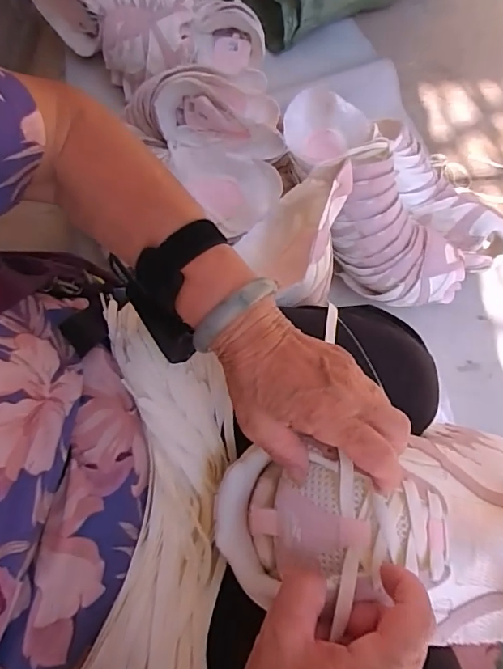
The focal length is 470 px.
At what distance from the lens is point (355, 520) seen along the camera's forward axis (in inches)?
12.20

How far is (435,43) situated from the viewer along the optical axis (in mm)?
1227

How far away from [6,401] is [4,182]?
12.9 cm

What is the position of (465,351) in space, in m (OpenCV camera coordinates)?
(0.369, 0.021, 0.840)

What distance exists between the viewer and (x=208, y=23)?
96.7 cm

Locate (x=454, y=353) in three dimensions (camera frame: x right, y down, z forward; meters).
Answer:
(0.350, 0.024, 0.837)

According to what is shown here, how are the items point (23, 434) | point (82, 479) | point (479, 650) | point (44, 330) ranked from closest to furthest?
point (23, 434)
point (44, 330)
point (82, 479)
point (479, 650)

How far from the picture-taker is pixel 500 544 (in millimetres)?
290

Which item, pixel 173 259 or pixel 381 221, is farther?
pixel 381 221

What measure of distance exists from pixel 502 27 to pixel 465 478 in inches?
52.97

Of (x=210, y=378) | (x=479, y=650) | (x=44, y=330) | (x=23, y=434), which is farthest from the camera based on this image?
(x=479, y=650)

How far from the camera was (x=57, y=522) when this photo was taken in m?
0.303

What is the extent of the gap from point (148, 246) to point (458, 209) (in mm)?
664

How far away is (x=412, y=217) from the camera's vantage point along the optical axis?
0.810m

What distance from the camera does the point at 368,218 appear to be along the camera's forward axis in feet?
2.348

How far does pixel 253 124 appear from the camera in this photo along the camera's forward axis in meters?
0.718

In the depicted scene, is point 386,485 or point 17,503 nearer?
point 17,503

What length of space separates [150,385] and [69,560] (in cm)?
12.1

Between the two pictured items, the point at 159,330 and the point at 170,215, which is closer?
the point at 170,215

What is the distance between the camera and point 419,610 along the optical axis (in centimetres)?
25.4

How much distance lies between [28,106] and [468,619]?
1.332ft

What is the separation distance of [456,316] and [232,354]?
68.0 centimetres

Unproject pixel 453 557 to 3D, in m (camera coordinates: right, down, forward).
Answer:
(0.117, 0.126, 0.298)
